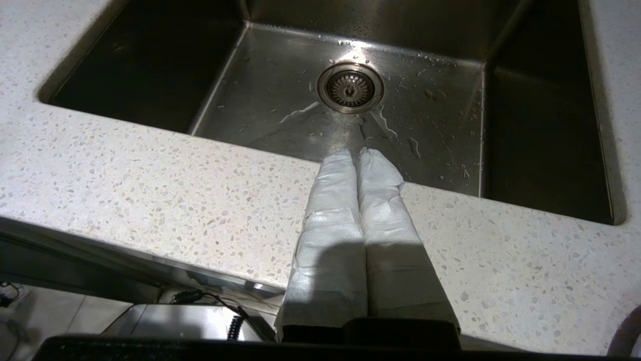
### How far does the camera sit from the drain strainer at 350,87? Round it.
about 0.61 metres

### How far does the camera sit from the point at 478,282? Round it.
about 0.22 metres

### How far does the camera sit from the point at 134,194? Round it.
about 0.25 metres

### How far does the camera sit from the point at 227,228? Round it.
about 0.24 metres

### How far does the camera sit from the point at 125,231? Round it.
about 0.24 metres

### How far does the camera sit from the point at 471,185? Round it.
about 0.51 metres

